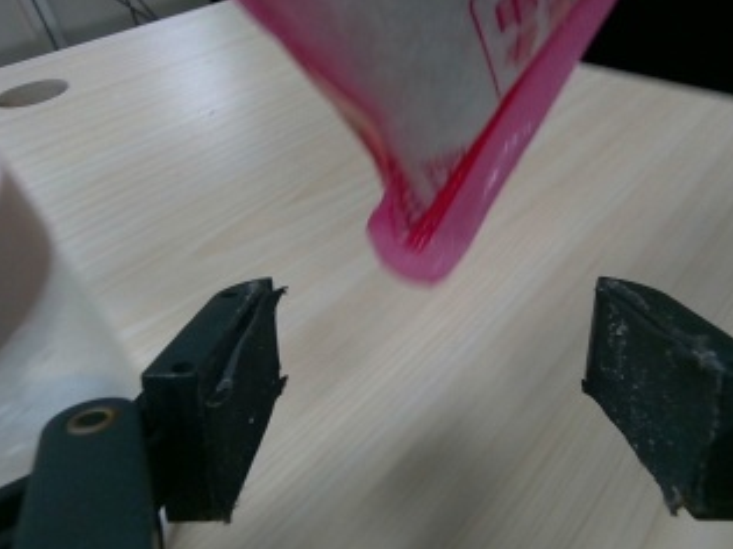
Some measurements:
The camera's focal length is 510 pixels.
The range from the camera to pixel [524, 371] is 16.0 cm.
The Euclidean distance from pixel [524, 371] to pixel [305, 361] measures 7.1 cm.
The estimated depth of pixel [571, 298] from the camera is 18.3 cm.
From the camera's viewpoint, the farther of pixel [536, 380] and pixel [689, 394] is pixel [536, 380].
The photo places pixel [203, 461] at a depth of 6.9 cm.
